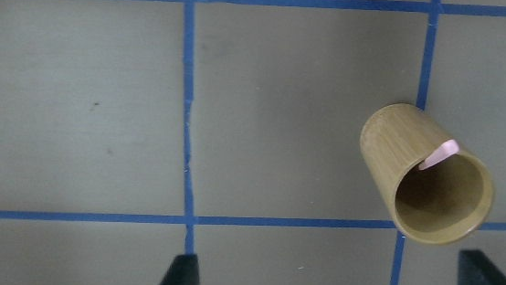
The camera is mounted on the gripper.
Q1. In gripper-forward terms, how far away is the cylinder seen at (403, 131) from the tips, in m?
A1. 0.197 m

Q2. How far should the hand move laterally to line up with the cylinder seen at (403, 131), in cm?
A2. right: 7.8 cm

